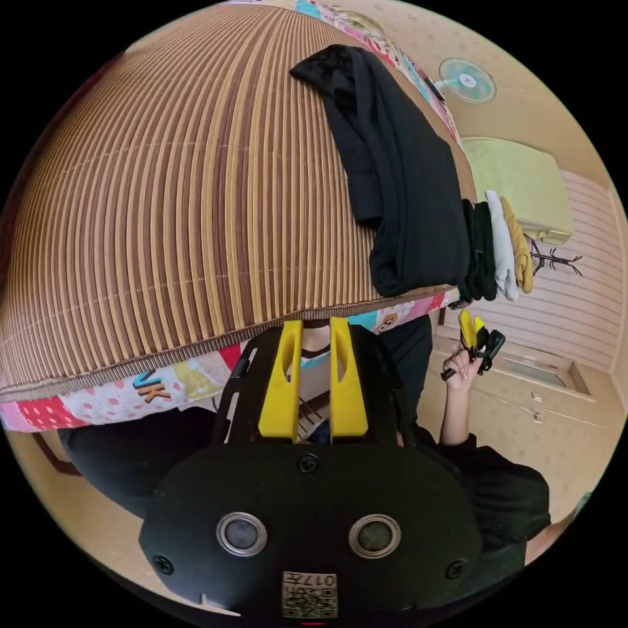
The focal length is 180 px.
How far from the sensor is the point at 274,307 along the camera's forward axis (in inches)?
5.18

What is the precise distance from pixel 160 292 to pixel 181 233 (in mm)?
36

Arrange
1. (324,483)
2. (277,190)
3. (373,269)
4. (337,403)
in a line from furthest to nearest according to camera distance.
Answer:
(373,269) → (277,190) → (337,403) → (324,483)

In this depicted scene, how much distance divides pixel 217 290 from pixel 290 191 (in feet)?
0.294

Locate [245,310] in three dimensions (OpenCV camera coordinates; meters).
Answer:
(-0.049, -0.006, 0.118)

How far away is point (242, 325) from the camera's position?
0.390 feet

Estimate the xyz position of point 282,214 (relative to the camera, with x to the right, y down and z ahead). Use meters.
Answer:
(-0.025, -0.075, 0.119)

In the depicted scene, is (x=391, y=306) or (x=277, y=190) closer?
(x=277, y=190)

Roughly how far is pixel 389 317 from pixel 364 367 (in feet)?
0.602

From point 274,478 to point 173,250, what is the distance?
0.388 feet

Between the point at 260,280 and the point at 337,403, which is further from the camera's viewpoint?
the point at 260,280

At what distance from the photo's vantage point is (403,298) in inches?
9.92

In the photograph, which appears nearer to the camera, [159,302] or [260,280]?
[159,302]

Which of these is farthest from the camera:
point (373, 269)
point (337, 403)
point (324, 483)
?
point (373, 269)

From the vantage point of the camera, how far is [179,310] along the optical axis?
9.2cm

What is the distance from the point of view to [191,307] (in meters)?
0.096

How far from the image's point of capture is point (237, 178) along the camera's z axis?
9.3 centimetres

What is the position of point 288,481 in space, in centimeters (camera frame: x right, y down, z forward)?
(-0.8, 4.6, 4.0)

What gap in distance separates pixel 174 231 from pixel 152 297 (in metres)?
0.040

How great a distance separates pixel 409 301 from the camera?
0.854 feet

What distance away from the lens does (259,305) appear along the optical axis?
4.87 inches

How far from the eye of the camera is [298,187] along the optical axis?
0.121 metres

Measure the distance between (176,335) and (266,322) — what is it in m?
0.062
